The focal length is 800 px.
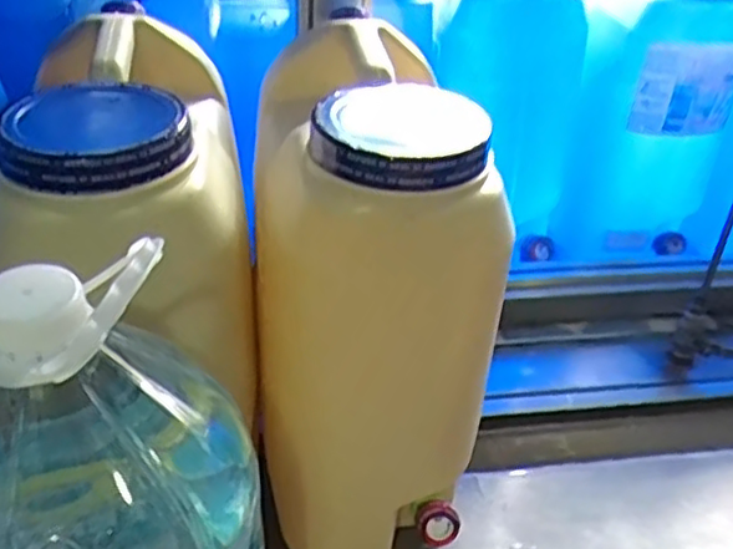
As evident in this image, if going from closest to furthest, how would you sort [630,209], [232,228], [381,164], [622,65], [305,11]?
[381,164], [232,228], [305,11], [622,65], [630,209]

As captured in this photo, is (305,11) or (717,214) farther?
(717,214)

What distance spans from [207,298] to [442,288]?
161 mm

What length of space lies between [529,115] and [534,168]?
3.16 inches

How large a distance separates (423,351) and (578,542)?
31.9 cm

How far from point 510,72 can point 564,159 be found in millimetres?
151

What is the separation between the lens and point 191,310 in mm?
531

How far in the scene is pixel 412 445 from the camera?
0.665 metres

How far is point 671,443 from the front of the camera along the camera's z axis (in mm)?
982

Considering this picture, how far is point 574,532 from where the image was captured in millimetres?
789

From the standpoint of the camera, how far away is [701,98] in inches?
38.76

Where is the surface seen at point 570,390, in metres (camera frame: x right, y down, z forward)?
(0.248, 0.140, 0.963)

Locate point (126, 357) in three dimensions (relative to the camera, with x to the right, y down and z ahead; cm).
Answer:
(-11.9, 4.1, 39.7)

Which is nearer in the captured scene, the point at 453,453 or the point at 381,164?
the point at 381,164

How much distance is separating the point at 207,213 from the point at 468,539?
0.439 m

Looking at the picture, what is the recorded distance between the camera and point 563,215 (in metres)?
1.110

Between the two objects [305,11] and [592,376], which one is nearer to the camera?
[305,11]

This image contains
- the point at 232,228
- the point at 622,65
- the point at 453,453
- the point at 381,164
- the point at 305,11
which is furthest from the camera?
the point at 622,65

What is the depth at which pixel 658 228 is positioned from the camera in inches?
44.73

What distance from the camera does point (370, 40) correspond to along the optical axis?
66.4cm

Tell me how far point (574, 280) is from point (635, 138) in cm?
19.9

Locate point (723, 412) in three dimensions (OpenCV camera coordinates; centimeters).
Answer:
(44.6, 17.2, 98.9)

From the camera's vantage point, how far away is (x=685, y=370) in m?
0.995
